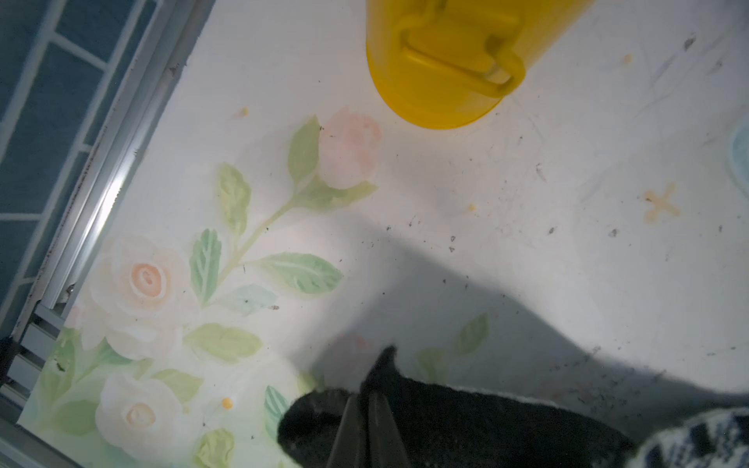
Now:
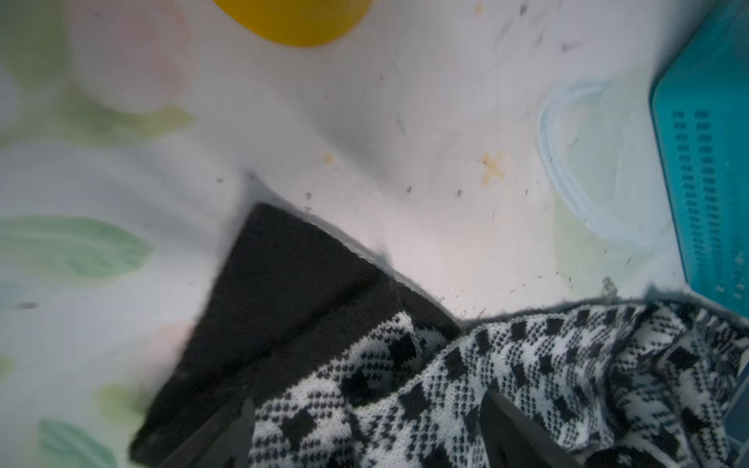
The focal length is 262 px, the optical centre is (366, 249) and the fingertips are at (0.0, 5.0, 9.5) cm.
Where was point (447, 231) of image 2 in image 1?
[602, 273]
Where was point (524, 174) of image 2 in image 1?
[714, 209]
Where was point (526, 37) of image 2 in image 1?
[697, 67]
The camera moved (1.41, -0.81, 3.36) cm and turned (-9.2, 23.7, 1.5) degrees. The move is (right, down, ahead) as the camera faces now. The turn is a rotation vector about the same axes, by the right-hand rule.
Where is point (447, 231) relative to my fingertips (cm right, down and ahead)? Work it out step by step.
In image 1: (602, 273)
Lens distortion: small
With the camera's turn undone = (602, 273) rotated by (9.2, -23.7, -1.5) degrees = (453, 226)
Shift in x = 453 - 447 = 6 px, too small to triangulate
Estimated depth: about 18.2 cm
Right of the camera = (x - centre x) * depth / focal length = (447 - 366) * 18.2 / 262 = 5.6 cm
Down from the camera = (y - centre y) * depth / focal length = (231 - 249) * 18.2 / 262 = -1.3 cm
From the fingertips = (right, down, depth) - fingertips = (5.6, -1.3, 18.2) - (0.0, 5.0, 9.5) = (5.6, -6.3, 8.7) cm
Between the fingers? no
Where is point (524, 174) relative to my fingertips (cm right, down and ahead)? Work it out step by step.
In image 1: (714, 209)
Lens distortion: small
With the camera's turn undone = (714, 209) rotated by (9.2, -23.7, -1.5) degrees = (518, 179)
Shift in x = 518 - 524 = -6 px, too small to triangulate
Estimated depth: about 19.5 cm
Right of the camera: about 11.8 cm
Down from the camera: about -5.2 cm
From the fingertips = (right, down, depth) - fingertips = (11.8, -5.2, 19.5) - (0.0, 5.0, 9.5) = (11.8, -10.2, 10.0) cm
Between the fingers? no
